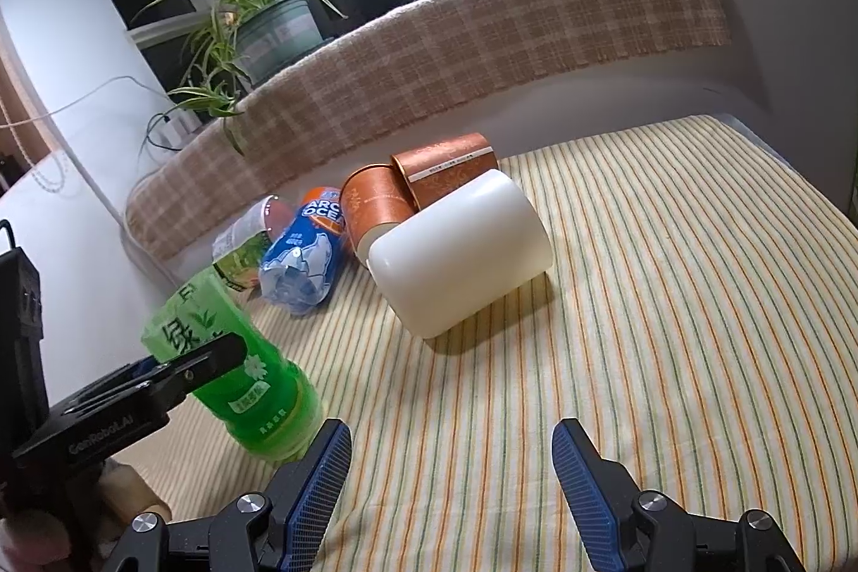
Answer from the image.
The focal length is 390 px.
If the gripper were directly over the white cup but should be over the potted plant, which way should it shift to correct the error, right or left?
Left
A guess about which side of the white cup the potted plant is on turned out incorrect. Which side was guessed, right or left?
Right
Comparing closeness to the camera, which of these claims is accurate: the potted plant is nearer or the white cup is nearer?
The white cup is nearer
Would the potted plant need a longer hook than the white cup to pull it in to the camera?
Yes
